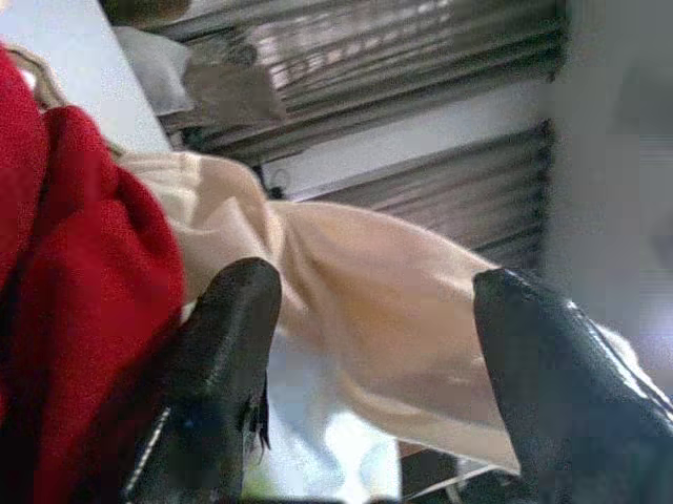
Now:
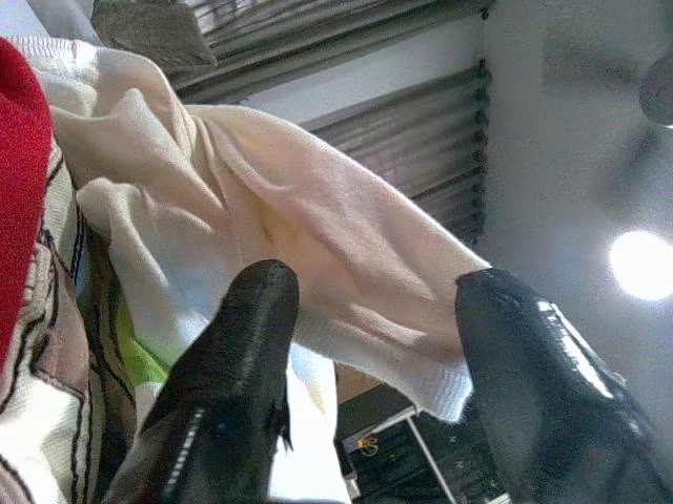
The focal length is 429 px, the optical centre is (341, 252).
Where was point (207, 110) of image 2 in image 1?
[295, 207]
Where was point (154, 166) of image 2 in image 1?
hidden
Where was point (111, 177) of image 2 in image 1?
hidden
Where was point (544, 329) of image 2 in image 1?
on the gripper
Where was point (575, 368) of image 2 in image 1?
on the gripper
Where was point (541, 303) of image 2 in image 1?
on the gripper
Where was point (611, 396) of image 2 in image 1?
on the gripper
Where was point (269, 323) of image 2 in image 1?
on the gripper
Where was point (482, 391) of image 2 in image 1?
on the gripper
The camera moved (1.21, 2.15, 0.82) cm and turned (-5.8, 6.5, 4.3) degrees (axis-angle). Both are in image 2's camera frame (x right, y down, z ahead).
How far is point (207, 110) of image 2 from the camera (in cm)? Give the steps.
Match in image 1: (295, 207)
Lens distortion: small
Without the rotation = (295, 207) rotated by (5.8, -6.5, -4.3) degrees = (239, 167)
Parallax in y = 167 - 110 = 57 px
Pixels from centre = 167 - 252 = -85 px
Depth = (focal length × move down - pixels from centre × move ahead) / parallax = (429 × 2.15 - (-85) × 0.82) / 57 = (922.35 - (-69.7)) / 57 = 992.05 / 57 = 17.4 cm
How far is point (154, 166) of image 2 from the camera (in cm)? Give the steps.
Match in image 1: hidden, so can't triangulate
Estimated depth ≈ 14.3 cm
